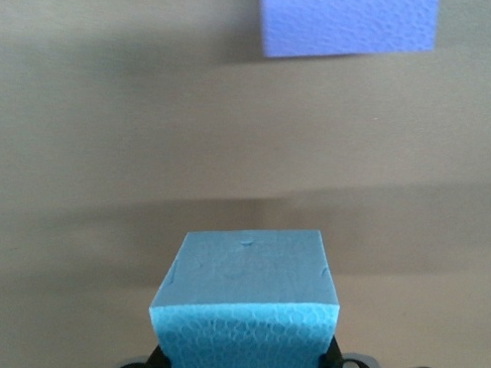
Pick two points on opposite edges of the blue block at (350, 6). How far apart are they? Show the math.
Physical size ~ 5.8 cm
Edge pixels: (262, 6), (436, 6)
Size in the image = 436 - 262 = 174 px
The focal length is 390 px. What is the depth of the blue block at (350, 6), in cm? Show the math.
Depth = focal length * physical size / size in the image = 390 * 5.8 / 174 = 13.0 cm
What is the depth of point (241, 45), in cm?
19.0
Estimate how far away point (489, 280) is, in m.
0.24
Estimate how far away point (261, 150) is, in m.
0.21
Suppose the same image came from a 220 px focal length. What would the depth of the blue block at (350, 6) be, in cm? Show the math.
Depth = focal length * physical size / size in the image = 220 * 5.8 / 174 = 7.3 cm
